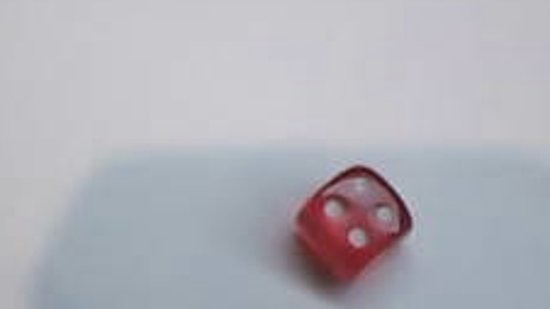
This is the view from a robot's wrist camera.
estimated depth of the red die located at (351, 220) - 14.8 cm
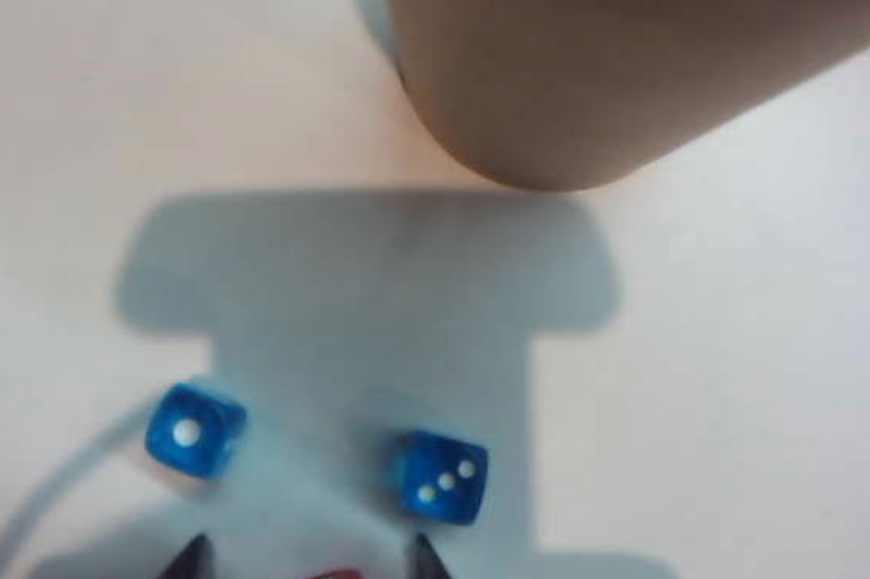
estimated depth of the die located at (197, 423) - 10.7 cm
